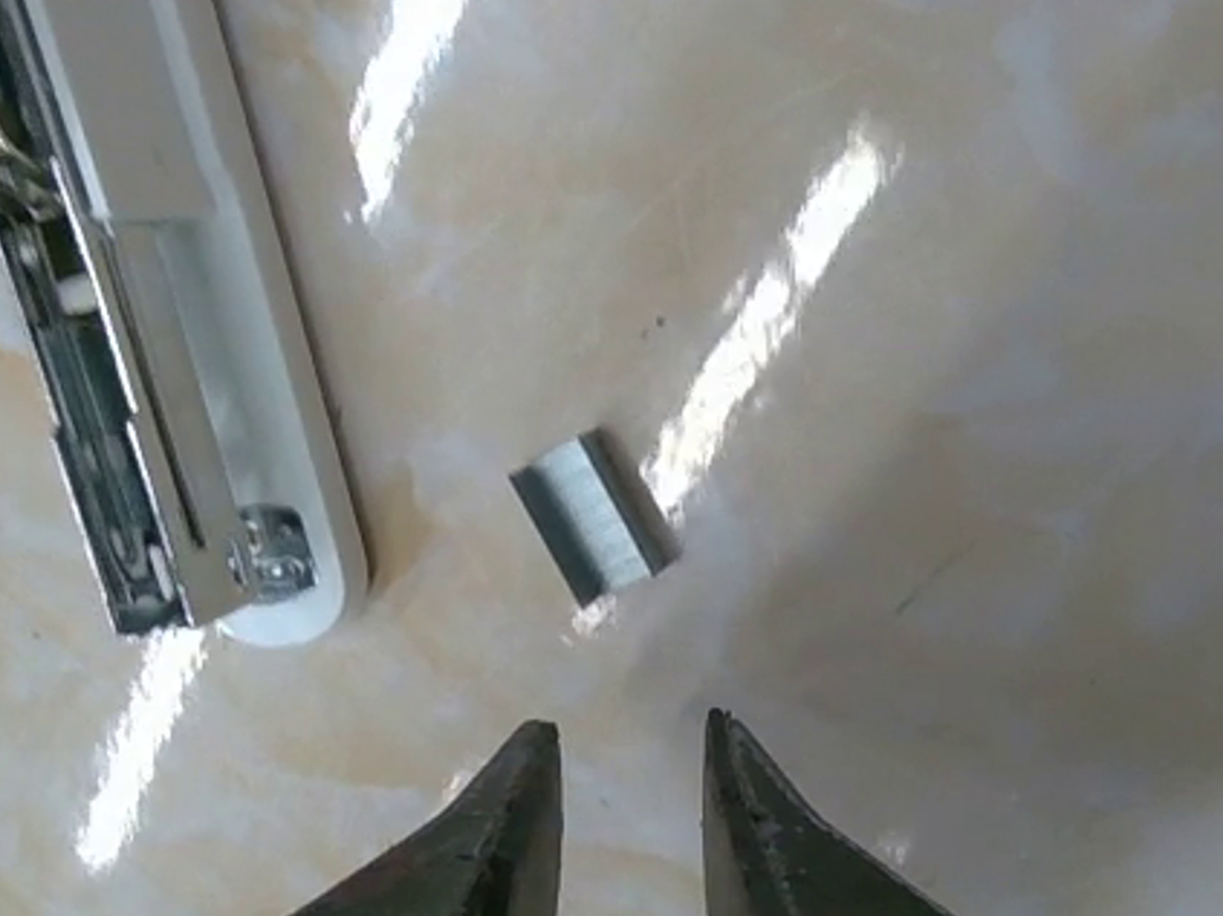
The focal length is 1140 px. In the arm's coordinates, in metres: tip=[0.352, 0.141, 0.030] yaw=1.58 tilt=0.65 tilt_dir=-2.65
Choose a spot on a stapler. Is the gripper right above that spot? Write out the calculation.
Stapler: pixel (36, 18)
Going straight down, the gripper lands at: (671, 699)
Offset right in the image ≈ -0.069 m
Offset up in the image ≈ 0.088 m
Image right, in the arm's axes = (cos(yaw), sin(yaw)) = (cos(1.58), sin(1.58)) = (-0.009, 1.000)
Image up, in the arm's axes = (-sin(yaw), cos(yaw)) = (-1.000, -0.009)
Move = offset right × image right + offset up × image up = -0.069 × (-0.009, 1.000) + 0.088 × (-1.000, -0.009) = (-0.087, -0.070) m
New position = tip + move = (0.352, 0.141) + (-0.087, -0.070) = (0.265, 0.071) m
Length of the move = √((-0.087)² + (-0.070)²) = 0.112 m
Lined up (within 0.02 m)? 0.112 ≥ 0.02, so no
